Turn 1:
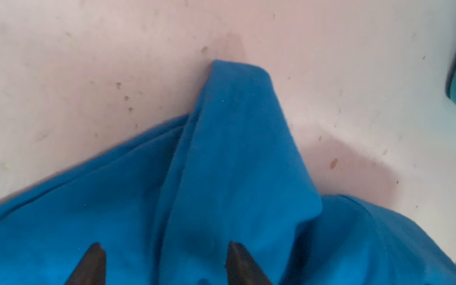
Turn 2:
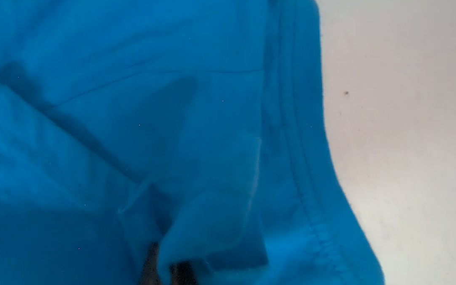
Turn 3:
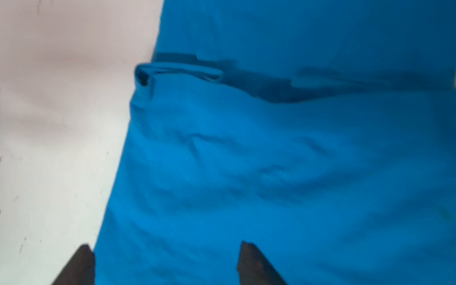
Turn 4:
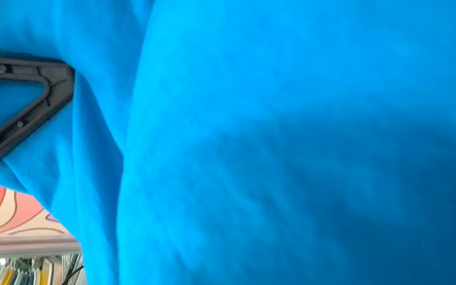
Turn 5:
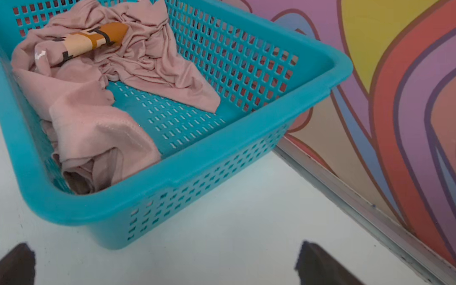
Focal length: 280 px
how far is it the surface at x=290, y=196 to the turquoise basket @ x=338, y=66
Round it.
About 0.11 m.
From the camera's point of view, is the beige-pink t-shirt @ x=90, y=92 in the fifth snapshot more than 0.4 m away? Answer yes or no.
no
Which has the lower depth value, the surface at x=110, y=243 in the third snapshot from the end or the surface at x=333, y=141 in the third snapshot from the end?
I'd say the surface at x=333, y=141 in the third snapshot from the end.
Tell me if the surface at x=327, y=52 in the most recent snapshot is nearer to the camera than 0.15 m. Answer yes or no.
no
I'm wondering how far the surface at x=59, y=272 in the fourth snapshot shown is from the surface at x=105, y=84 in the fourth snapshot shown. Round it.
approx 1.01 m
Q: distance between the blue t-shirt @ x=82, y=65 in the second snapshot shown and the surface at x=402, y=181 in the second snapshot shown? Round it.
It's about 0.17 m.
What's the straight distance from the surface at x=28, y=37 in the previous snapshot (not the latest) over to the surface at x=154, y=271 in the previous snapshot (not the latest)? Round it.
It's about 0.12 m.
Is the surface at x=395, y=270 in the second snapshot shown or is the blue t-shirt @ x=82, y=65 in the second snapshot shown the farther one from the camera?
The surface at x=395, y=270 in the second snapshot shown is the farther one.
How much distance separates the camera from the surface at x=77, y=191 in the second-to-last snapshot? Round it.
0.13 m or so.
